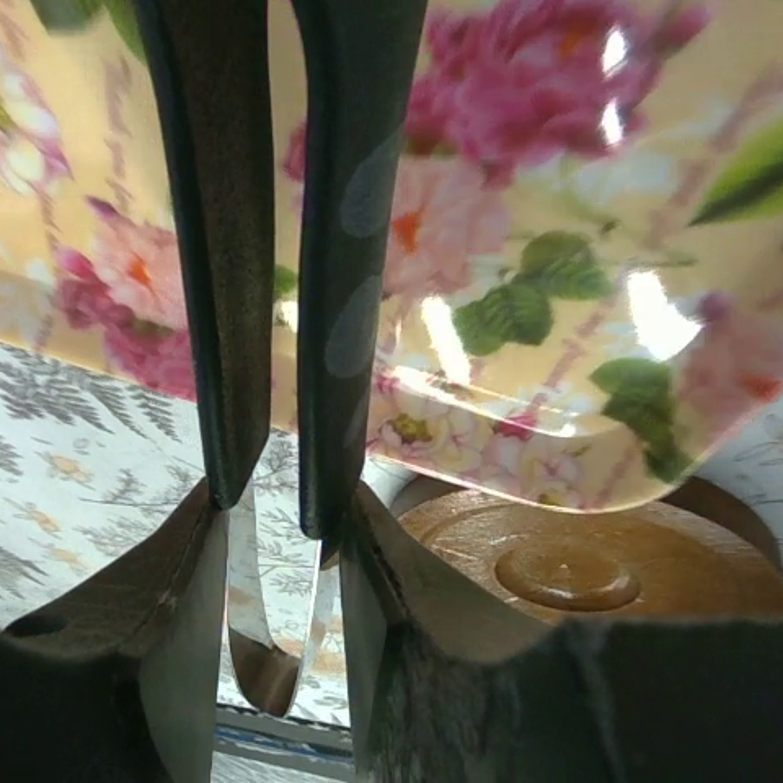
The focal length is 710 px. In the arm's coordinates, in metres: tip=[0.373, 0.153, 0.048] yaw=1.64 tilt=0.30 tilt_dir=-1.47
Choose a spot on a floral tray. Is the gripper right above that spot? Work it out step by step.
Floral tray: at (682, 170)
Where the gripper would land: (331, 360)
Gap right in the image ≈ 0.056 m
Gap up in the image ≈ 0.063 m
Image right, in the arm's axes = (cos(yaw), sin(yaw)) = (cos(1.64), sin(1.64)) = (-0.069, 0.998)
Image up, in the arm's axes = (-sin(yaw), cos(yaw)) = (-0.998, -0.069)
Move = gap right · image right + gap up · image up = 0.056 · (-0.069, 0.998) + 0.063 · (-0.998, -0.069) = (-0.067, 0.052) m
Goal = tip + move = (0.373, 0.153) + (-0.067, 0.052) = (0.306, 0.205) m
Distance to move = √((-0.067)² + 0.052²) = 0.085 m
Lined up (within 0.02 m)? 0.085 ≥ 0.02, so no
